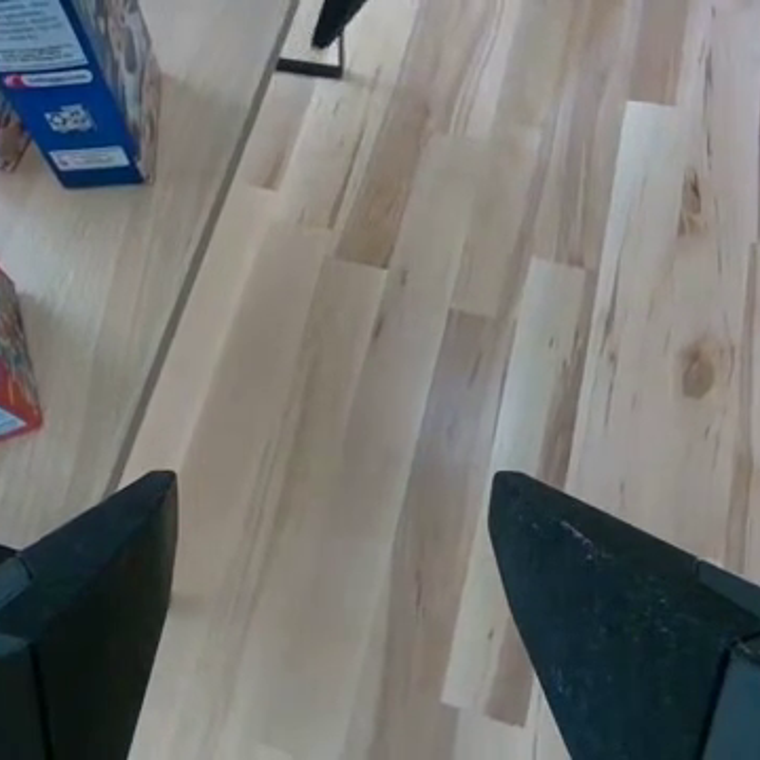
Input: Centring the blue box @ (x=68, y=53) horizontally in the frame: does it need to travel right or left?
Output: Right
Input: Should the gripper go down or up in the frame to narrow its gap to the blue box @ (x=68, y=53)?
Output: Up
